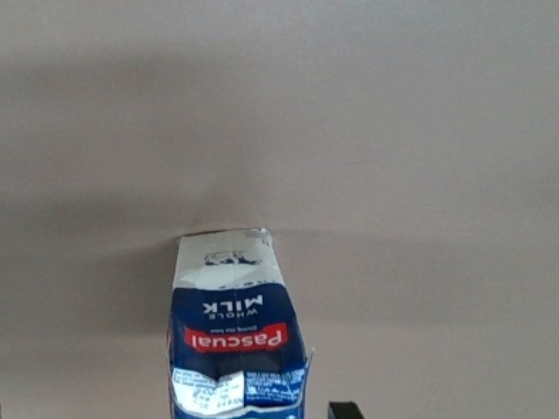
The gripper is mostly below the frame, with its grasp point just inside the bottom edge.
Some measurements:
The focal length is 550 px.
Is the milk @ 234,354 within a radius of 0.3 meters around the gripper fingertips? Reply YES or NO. YES.
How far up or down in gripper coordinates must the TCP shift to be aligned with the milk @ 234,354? 0.024 meters down.
